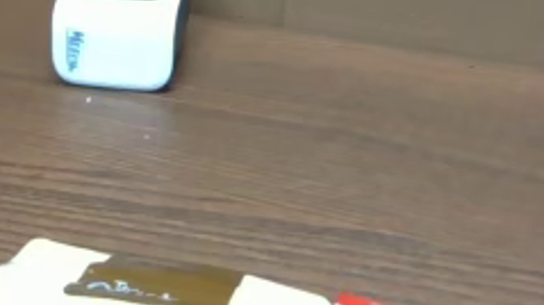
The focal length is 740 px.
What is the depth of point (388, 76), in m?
0.568
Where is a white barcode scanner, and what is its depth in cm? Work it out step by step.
Pixel: (121, 10)
Edge pixels: (58, 1), (188, 12)
Size in pixels = sqrt((188 - 58)**2 + (12 - 1)**2) = 130 px
True size ~ 9.2 cm
Depth = focal length * true size / size in pixels = 740 * 9.2 / 130 = 52.4 cm
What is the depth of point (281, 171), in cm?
44.8
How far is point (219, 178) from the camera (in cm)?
43.8
